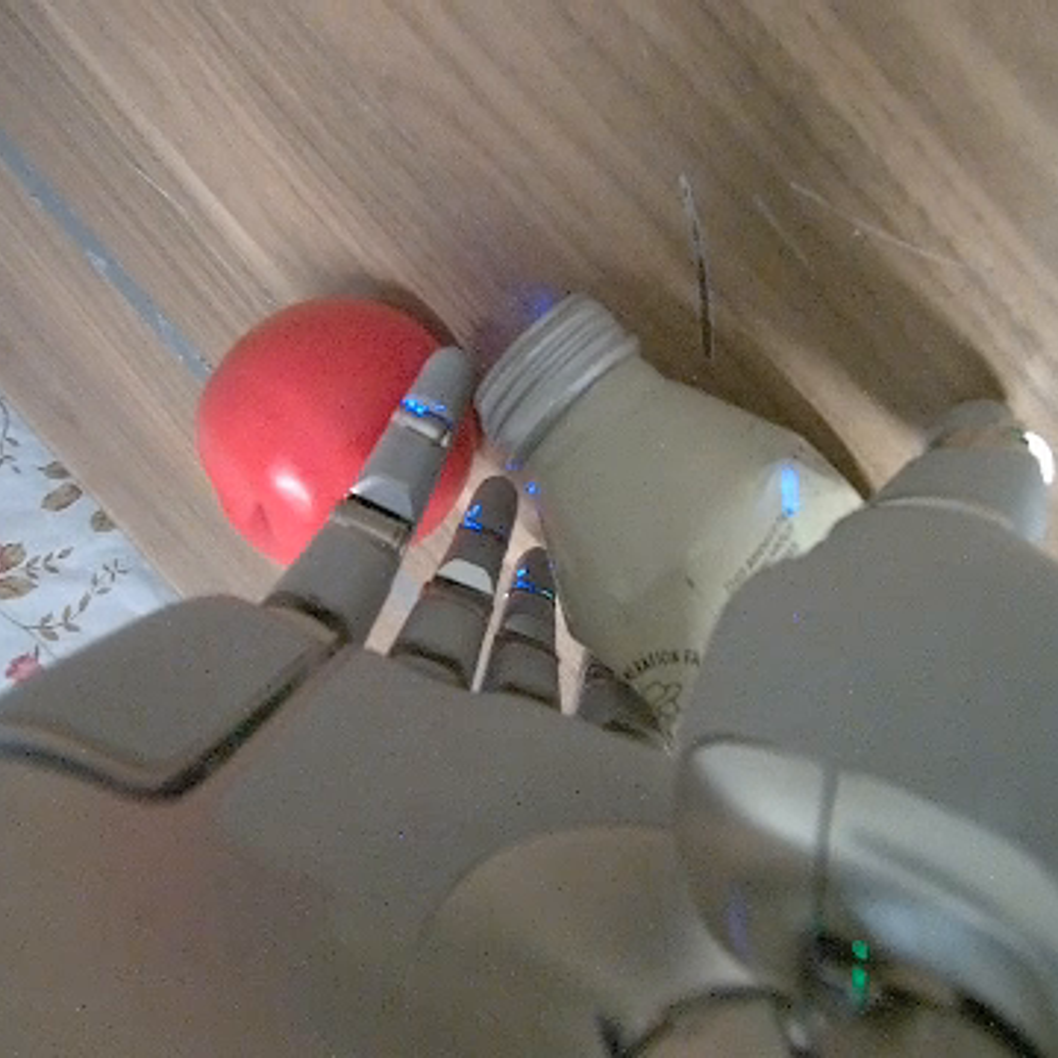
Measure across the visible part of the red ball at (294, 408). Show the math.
True size ≈ 6.1 cm
Opposite edges: (227, 516), (363, 300)
Size in the image = √((363 - 227)² + (516 - 300)²) = 255 px
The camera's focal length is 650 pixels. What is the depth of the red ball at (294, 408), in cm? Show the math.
Depth = focal length · true size / size in the image = 650 · 6.1 / 255 = 15.5 cm
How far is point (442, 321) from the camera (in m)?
0.18
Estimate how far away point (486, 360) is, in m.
0.18
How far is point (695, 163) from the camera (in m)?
0.13
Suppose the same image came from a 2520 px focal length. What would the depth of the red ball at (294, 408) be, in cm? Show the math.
Depth = focal length · true size / size in the image = 2520 · 6.1 / 255 = 60.3 cm
